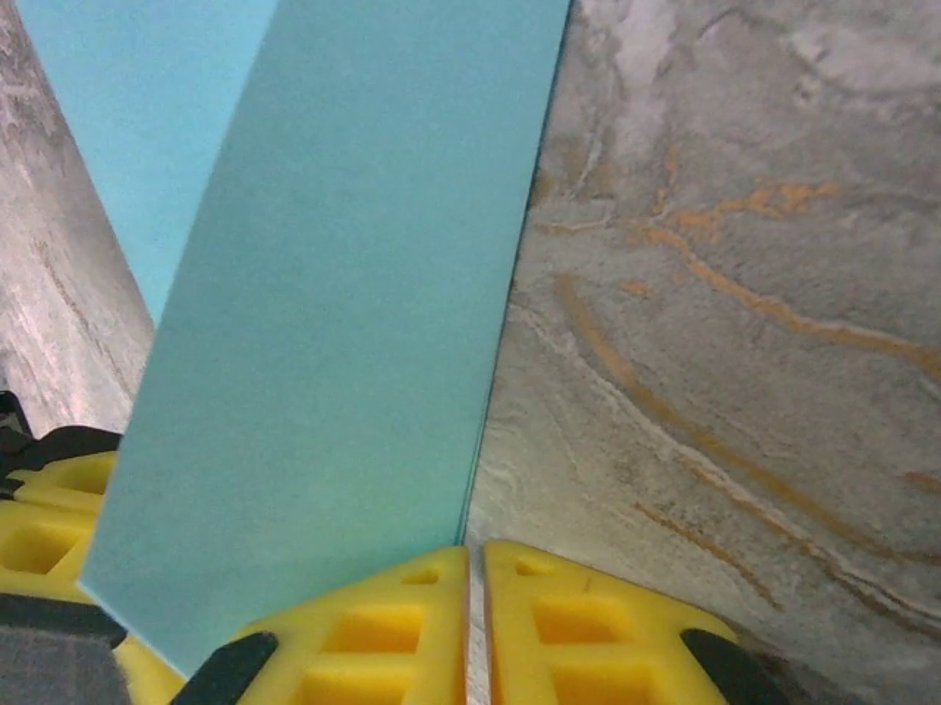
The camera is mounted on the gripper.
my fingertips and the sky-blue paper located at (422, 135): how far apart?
about 67 millimeters
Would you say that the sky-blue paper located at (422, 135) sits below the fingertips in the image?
no
